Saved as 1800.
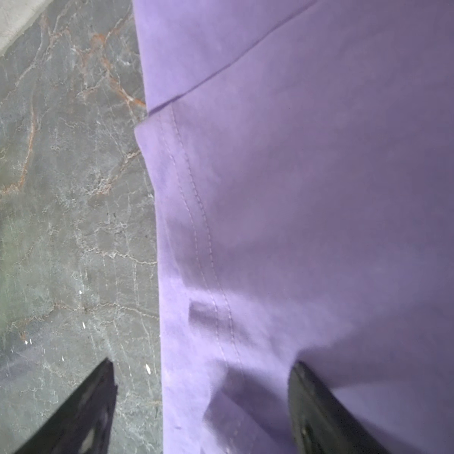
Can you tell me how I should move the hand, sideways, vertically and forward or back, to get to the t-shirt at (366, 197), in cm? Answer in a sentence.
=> The fingertips need to go 5.2 centimeters to the right, 6.0 centimeters up and 1.2 centimeters forward.
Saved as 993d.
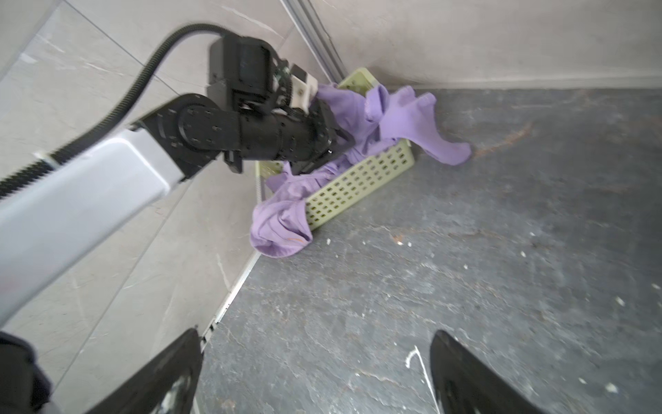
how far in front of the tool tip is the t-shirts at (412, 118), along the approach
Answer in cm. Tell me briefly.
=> 26.7 centimeters along the approach axis.
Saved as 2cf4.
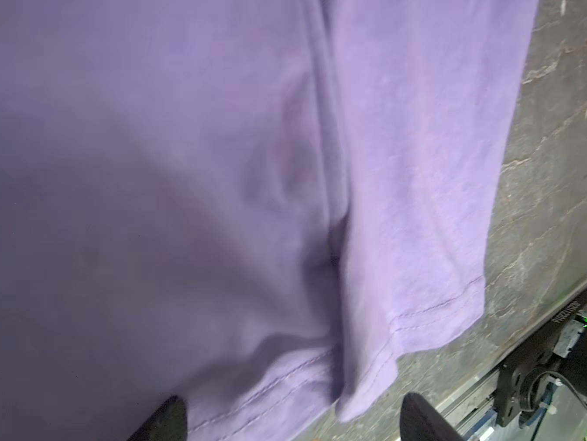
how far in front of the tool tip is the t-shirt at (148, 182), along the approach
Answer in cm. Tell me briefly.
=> Close to 1.3 centimeters.
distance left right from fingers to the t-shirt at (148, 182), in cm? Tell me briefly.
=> Best guess: 3.6 centimeters to the left.
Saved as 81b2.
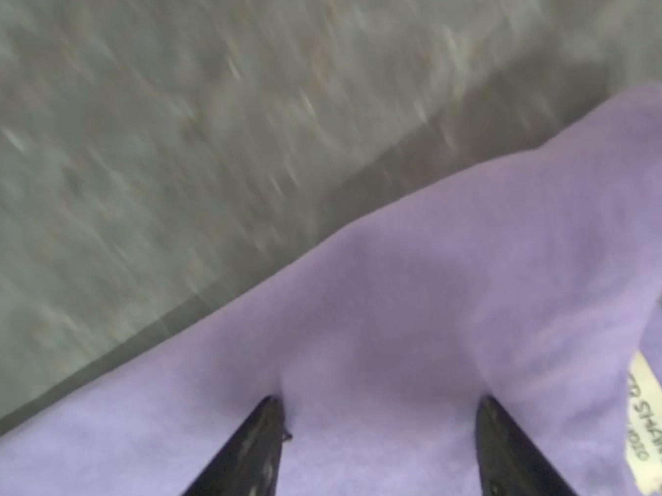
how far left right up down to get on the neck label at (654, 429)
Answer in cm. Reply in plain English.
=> 7.9 centimeters to the right and 0.3 centimeters down, then it's aligned.
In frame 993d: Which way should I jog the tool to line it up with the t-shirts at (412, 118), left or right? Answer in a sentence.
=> It's right for the t-shirts at (412, 118).
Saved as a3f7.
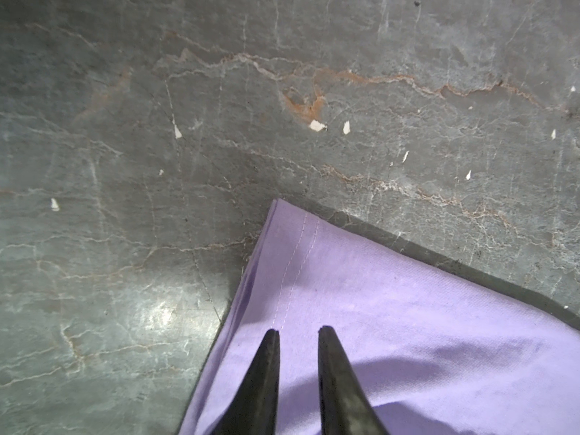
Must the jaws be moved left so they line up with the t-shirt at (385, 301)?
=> No.
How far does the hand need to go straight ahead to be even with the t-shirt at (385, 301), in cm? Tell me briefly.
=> 2.9 centimeters ahead.
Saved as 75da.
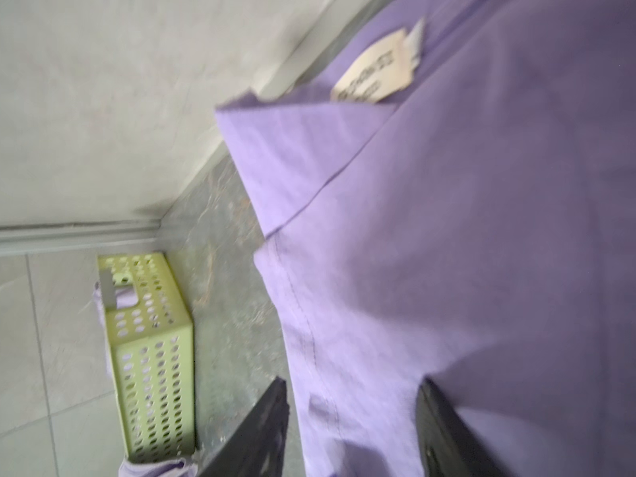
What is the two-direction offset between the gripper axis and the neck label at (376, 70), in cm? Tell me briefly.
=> Roughly 1.0 centimeters to the right and 9.5 centimeters up.
